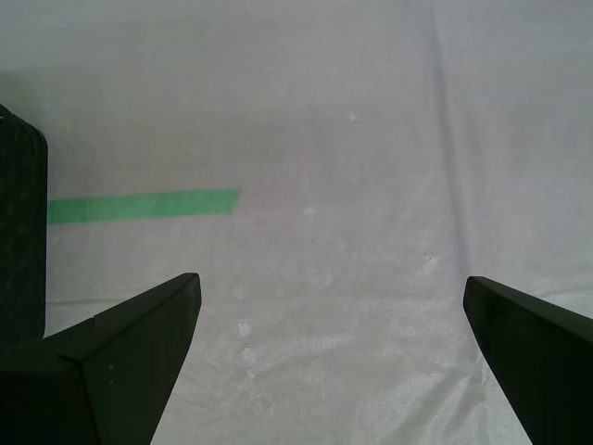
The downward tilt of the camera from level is 81°.
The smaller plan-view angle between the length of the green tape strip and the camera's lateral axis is 3°.
